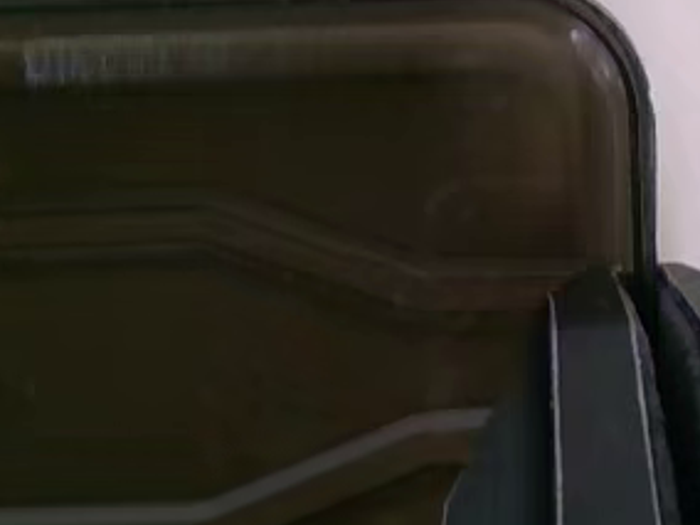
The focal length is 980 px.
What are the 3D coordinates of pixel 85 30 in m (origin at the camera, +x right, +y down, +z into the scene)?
(-0.028, -0.025, 0.107)

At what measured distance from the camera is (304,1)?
10.8cm

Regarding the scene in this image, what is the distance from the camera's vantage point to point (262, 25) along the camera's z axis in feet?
0.339

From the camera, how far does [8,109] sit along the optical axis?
108mm

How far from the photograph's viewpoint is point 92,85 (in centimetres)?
10.6

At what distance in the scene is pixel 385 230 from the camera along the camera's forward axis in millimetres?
102

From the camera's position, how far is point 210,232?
0.104 meters

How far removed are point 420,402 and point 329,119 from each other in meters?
0.031

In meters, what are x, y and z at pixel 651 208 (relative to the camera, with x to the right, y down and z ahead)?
(0.034, -0.006, 0.106)

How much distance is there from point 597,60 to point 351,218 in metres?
0.031

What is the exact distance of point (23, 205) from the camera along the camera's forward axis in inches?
4.22

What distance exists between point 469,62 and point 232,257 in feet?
0.104

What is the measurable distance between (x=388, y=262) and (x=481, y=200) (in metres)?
0.012

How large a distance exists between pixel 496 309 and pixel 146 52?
45mm

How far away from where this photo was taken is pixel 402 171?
0.101m

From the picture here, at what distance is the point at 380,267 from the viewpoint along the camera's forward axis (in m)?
0.102

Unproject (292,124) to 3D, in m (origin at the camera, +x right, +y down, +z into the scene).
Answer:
(-0.006, -0.014, 0.103)
